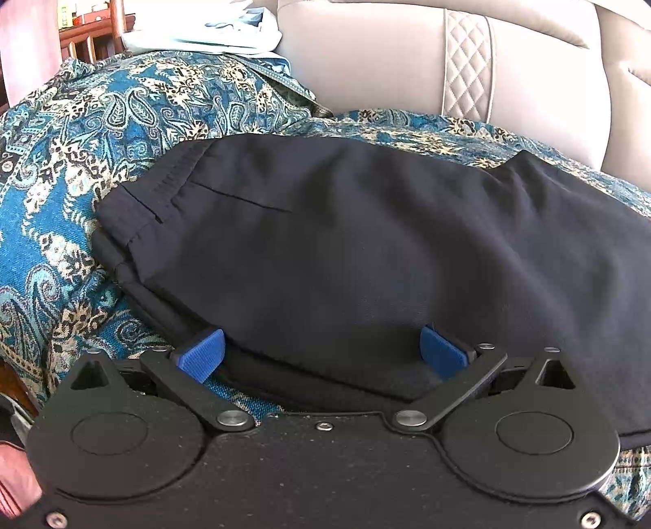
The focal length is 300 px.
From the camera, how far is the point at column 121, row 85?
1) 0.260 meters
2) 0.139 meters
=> 1
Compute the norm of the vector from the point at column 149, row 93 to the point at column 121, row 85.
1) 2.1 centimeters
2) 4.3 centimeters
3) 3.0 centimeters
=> 2
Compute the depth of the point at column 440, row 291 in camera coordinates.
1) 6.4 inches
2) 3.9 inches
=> 1
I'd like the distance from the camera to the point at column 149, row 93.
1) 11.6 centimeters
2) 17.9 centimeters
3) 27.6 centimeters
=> 3
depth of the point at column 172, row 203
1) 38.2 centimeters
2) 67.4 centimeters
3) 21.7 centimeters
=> 3
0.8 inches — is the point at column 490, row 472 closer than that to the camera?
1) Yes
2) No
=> 2
